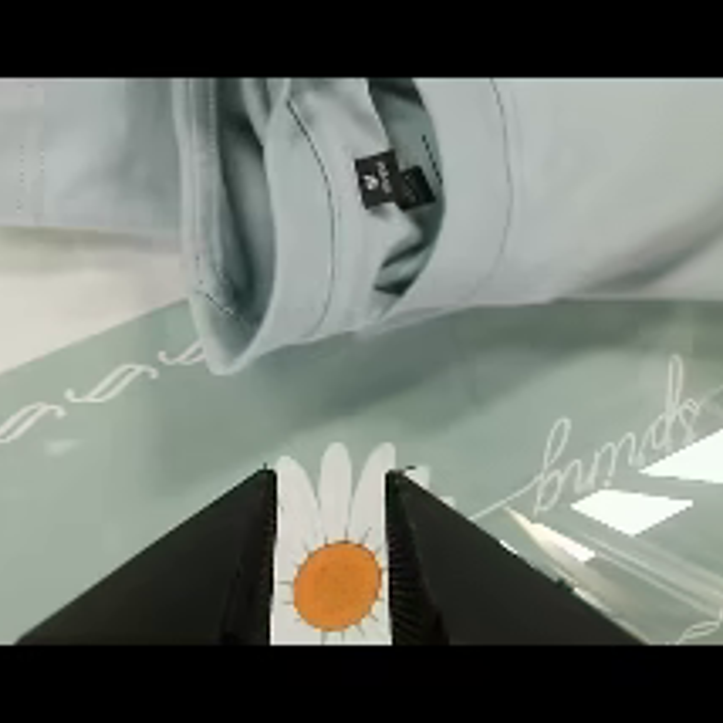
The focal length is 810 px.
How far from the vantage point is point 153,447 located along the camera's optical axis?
29.4 cm

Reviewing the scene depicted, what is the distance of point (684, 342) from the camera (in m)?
0.374

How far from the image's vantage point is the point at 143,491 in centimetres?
29.5

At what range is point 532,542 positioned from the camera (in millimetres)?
357

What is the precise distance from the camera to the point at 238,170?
0.282 m

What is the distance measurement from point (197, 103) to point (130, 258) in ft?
0.191

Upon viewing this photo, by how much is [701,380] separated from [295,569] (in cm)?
20.7

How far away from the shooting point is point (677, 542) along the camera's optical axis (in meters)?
0.385

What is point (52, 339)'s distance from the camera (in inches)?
10.93

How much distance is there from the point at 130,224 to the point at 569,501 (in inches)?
8.64

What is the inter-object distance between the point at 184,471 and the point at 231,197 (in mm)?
101

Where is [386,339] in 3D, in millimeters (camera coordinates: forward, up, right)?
(322, 9, 10)

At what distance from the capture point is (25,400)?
0.277 m

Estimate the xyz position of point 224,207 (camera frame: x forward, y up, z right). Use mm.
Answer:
(282, 53, -47)

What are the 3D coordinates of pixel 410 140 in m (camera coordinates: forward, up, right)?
(0.302, 0.082, 0.018)

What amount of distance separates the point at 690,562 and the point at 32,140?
33.8 centimetres

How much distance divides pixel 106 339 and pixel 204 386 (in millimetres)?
39

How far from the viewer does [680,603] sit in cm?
39.0
